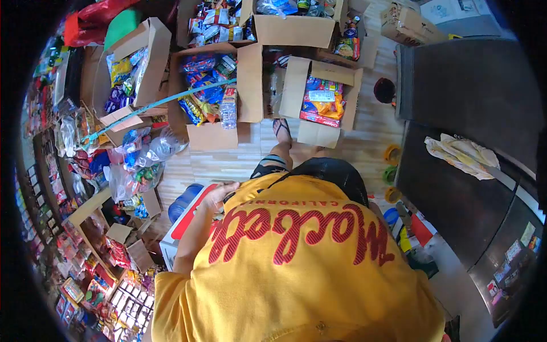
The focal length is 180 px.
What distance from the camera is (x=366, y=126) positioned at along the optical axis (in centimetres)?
113.8

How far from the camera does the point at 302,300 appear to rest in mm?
133

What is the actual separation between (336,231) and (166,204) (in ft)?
5.902

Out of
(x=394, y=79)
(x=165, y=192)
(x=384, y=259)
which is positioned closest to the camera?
(x=384, y=259)

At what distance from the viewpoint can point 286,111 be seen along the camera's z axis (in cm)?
91.3

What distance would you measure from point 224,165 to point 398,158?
4.604 feet

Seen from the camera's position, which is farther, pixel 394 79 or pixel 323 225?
pixel 394 79

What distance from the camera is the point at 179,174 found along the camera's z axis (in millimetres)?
1275

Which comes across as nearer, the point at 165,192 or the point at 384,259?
the point at 384,259

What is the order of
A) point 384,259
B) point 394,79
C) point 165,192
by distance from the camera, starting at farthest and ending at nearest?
point 165,192
point 394,79
point 384,259

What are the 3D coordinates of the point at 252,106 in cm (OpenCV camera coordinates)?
(-14.6, -30.5, 79.4)

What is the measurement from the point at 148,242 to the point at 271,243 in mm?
2331

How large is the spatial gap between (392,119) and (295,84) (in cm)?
78.6

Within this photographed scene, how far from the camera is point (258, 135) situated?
3.948 feet

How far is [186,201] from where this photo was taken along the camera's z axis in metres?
1.192

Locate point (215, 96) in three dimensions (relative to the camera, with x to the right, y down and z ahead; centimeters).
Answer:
(-36.6, -39.6, 83.6)

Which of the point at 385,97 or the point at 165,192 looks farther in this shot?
the point at 165,192

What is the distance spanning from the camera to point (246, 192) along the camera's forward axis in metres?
0.450

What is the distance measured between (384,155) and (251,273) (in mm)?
1365

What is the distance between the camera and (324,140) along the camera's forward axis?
3.018 feet

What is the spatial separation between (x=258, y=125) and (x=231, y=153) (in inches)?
11.87

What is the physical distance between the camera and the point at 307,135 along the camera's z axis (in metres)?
0.912

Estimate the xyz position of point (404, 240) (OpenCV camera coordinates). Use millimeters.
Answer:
(1089, 639, 1198)
